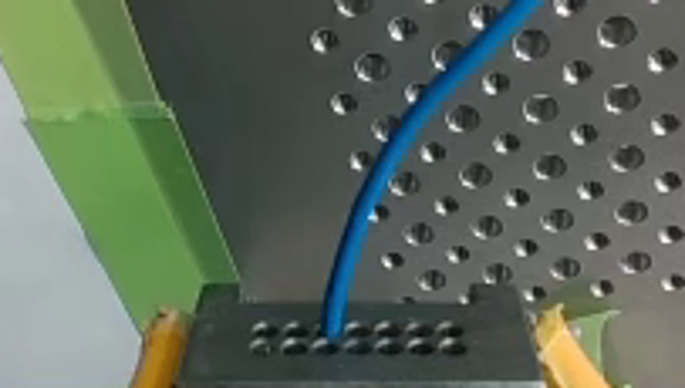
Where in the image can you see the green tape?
(109, 167)

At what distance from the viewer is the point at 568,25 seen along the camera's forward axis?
246 millimetres

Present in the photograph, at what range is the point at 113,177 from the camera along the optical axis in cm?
29.9

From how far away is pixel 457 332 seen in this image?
124mm

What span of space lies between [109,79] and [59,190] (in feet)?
0.165

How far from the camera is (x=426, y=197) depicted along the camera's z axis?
0.289 metres

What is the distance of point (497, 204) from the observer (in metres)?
0.288

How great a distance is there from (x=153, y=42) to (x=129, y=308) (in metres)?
0.112

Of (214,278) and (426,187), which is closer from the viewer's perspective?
(426,187)

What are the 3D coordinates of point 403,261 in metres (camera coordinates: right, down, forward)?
(0.018, 0.021, 0.308)

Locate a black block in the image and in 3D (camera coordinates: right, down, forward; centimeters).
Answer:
[362,349], at (0.2, 1.9, 12.2)

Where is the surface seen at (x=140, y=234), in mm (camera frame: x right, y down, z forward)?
(-63, 13, 315)

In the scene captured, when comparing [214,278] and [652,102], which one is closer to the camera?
[652,102]

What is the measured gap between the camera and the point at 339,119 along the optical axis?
274 mm

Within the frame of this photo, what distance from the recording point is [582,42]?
0.249 m

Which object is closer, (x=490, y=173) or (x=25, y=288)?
(x=490, y=173)

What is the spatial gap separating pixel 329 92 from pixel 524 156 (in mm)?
56

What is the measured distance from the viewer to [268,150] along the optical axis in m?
0.284

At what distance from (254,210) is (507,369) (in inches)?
7.49
